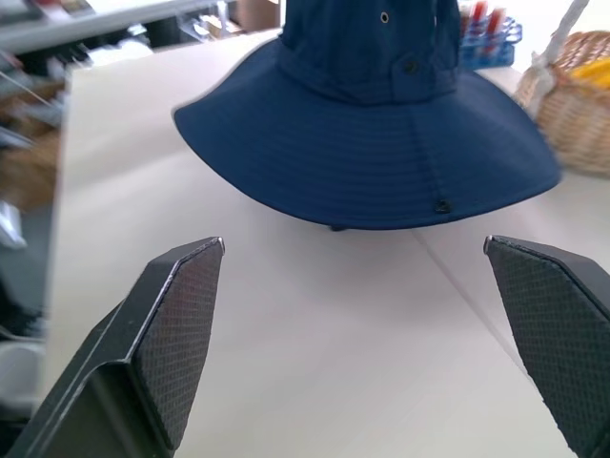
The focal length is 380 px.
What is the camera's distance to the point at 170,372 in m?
0.068

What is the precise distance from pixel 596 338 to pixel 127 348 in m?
0.078

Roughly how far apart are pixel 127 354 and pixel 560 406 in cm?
8.0

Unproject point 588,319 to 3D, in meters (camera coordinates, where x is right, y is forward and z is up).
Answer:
(0.051, 0.065, -0.016)

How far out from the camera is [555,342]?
7.5 centimetres

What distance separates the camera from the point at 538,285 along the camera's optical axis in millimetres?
80

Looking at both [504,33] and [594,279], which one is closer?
[594,279]

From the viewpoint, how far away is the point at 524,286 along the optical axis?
86 mm

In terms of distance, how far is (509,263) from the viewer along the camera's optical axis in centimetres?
9.2

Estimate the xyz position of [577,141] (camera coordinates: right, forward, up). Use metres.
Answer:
(0.315, 0.423, 0.099)

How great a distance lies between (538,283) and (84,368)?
0.088 metres

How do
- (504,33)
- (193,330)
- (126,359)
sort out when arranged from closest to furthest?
1. (126,359)
2. (193,330)
3. (504,33)

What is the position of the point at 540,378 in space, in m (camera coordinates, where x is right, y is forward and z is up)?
(0.051, 0.079, -0.032)

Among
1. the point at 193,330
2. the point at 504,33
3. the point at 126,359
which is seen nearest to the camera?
the point at 126,359

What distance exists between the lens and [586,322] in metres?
0.066

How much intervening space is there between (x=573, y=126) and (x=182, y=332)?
502 millimetres

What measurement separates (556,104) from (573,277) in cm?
46.2

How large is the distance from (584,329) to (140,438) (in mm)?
79

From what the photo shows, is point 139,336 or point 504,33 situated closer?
point 139,336

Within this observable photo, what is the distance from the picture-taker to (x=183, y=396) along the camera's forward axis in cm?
7.2

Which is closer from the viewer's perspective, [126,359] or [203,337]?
[126,359]

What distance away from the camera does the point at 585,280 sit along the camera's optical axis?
0.069 meters

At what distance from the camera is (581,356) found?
67 millimetres
